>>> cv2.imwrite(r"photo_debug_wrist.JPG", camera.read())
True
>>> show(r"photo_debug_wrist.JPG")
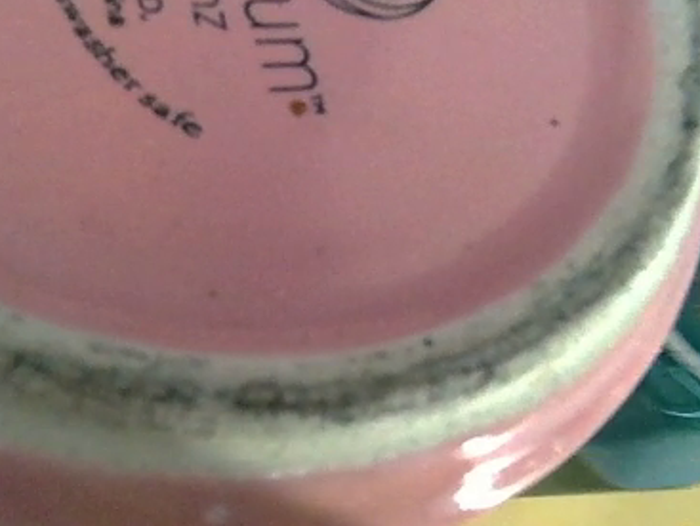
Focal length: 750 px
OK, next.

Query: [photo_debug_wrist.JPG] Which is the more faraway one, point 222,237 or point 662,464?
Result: point 662,464
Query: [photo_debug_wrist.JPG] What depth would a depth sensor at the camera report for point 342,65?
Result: 6.0 centimetres
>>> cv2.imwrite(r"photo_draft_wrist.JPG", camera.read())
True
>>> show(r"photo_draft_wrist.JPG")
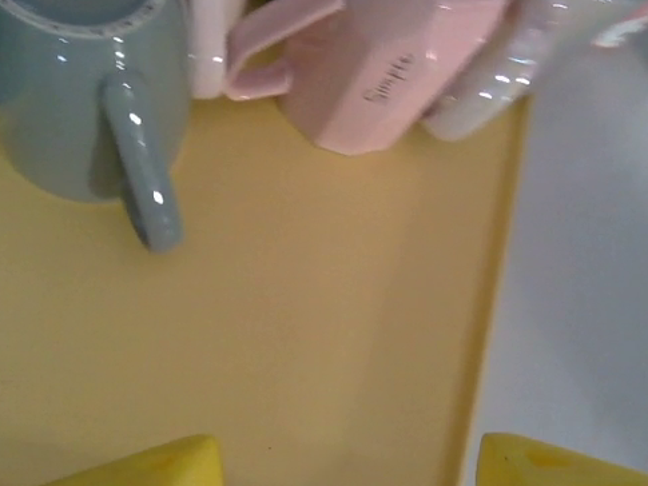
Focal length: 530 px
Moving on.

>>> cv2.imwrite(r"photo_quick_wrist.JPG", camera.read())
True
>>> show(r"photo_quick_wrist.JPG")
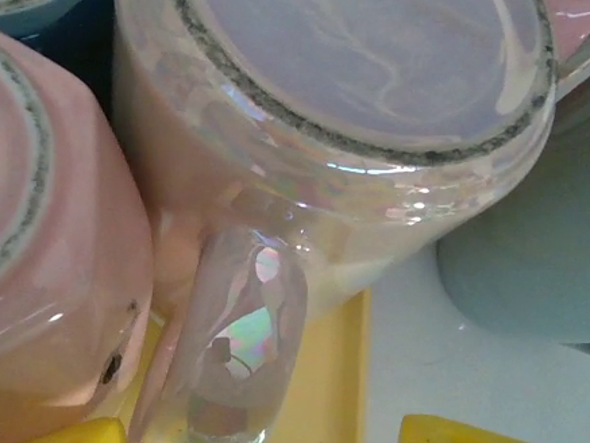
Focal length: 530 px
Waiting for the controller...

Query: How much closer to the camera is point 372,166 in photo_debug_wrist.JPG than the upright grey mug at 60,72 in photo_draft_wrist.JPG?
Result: 10.2 centimetres
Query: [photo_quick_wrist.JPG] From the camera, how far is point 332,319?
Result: 19.0 centimetres
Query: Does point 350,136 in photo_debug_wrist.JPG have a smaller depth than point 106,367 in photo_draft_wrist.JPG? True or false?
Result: true
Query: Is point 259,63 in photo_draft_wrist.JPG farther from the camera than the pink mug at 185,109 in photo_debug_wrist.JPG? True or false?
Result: true
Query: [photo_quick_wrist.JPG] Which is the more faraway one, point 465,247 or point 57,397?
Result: point 465,247
